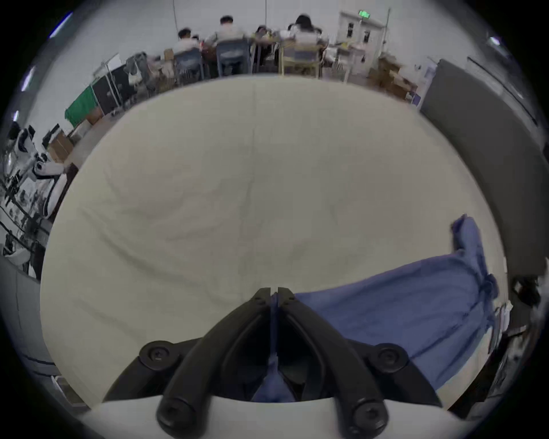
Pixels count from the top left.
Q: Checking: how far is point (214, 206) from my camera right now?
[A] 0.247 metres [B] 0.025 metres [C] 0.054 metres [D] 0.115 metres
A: A
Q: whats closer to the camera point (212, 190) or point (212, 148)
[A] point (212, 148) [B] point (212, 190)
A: B
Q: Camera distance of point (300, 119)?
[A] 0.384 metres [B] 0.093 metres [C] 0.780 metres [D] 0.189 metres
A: A
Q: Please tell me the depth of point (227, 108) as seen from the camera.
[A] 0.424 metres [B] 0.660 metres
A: A
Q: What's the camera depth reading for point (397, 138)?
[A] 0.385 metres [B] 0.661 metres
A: A
